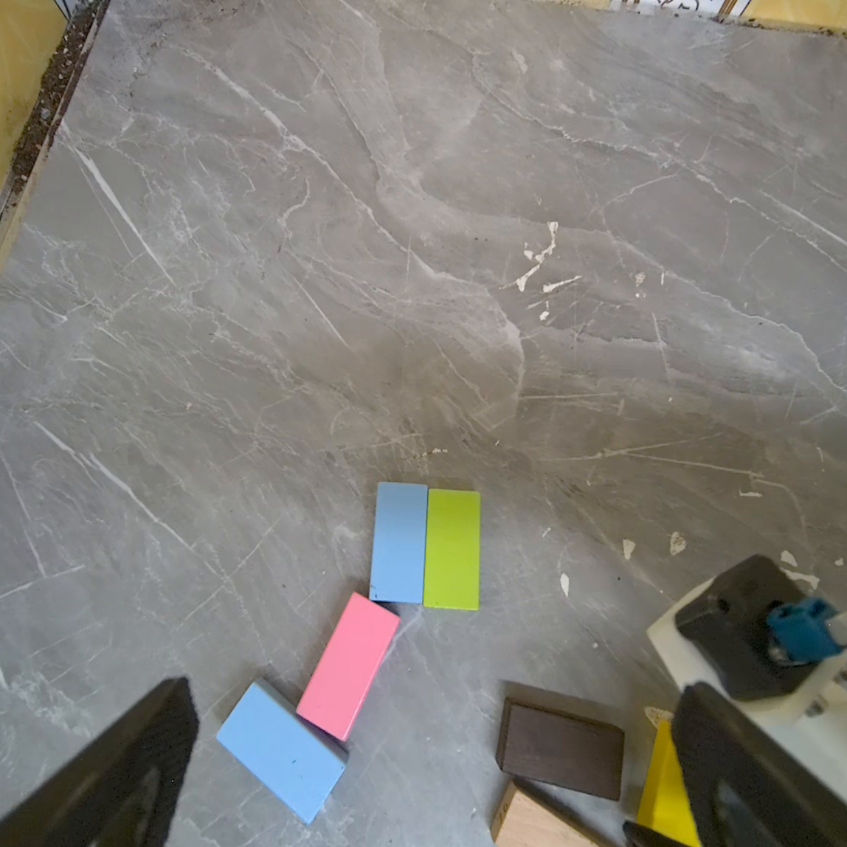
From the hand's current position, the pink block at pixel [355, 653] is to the left.
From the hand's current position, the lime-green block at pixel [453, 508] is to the right.
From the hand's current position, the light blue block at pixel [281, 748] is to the left.
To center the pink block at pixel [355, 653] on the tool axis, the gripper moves 4 centimeters to the left and 12 centimeters down.
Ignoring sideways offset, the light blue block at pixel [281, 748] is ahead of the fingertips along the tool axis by 9 centimeters.
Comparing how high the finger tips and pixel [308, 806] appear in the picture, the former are higher.
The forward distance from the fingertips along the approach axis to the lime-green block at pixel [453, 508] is 17 centimeters.
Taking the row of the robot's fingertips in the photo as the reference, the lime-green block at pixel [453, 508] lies above it.
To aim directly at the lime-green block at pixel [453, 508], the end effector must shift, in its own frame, down.
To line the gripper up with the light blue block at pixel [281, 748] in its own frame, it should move 7 centimeters to the left and 15 centimeters down.
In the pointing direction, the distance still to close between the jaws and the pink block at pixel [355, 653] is 12 centimeters.
